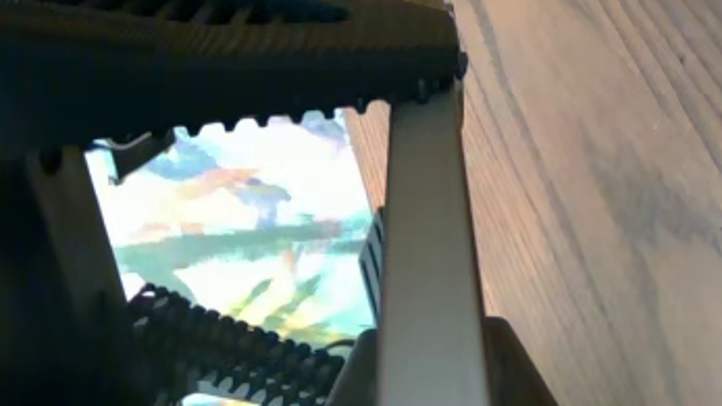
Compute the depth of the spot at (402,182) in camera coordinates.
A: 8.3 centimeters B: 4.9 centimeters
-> A: 8.3 centimeters
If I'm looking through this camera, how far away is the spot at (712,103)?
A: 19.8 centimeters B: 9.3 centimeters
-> A: 19.8 centimeters
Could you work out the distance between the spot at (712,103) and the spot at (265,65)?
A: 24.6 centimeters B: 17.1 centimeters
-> B: 17.1 centimeters
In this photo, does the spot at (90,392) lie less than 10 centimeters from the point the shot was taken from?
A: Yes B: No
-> B: No
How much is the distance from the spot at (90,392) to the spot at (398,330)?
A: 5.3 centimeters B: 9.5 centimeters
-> B: 9.5 centimeters
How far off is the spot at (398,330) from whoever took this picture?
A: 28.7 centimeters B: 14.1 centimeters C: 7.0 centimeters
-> C: 7.0 centimeters
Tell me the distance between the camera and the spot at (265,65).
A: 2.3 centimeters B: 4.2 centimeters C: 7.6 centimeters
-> C: 7.6 centimeters
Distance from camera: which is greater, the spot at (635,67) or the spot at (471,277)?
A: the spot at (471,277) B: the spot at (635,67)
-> B: the spot at (635,67)
